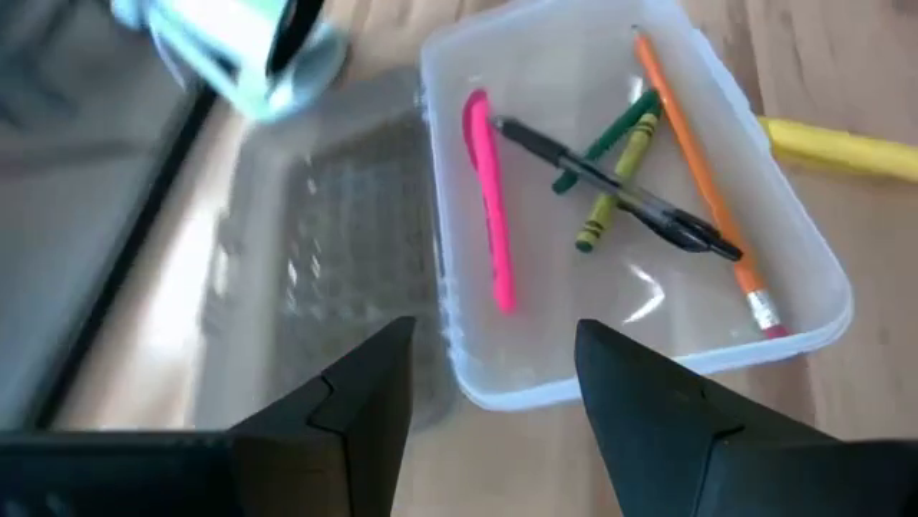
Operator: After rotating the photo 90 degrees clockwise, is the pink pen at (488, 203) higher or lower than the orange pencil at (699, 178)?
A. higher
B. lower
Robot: A
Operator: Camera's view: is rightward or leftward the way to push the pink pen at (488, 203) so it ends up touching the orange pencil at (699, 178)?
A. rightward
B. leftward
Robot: A
